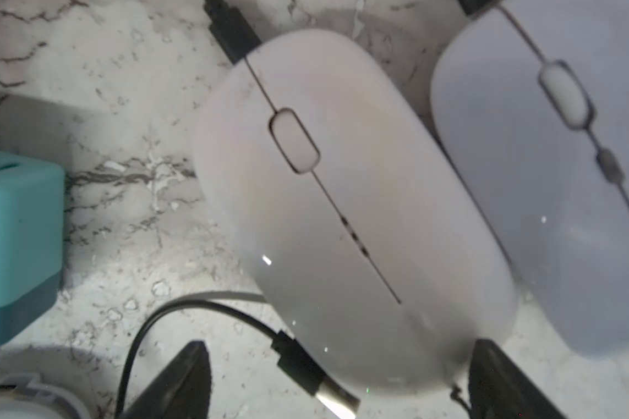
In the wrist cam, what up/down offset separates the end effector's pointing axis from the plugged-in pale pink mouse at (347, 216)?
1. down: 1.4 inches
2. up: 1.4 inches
2. up: 1.4 inches

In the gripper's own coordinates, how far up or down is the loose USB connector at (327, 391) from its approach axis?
Down: 0.6 inches

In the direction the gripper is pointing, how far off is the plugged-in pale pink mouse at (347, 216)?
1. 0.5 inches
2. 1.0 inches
1. 0.5 inches

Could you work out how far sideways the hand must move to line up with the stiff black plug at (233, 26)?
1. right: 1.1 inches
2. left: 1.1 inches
2. left: 1.1 inches

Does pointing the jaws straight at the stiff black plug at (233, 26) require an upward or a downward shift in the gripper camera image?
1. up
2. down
1. up

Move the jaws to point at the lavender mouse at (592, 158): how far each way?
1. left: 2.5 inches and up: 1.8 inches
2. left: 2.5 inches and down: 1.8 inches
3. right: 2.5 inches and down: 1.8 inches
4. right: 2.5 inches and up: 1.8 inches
4. right: 2.5 inches and up: 1.8 inches

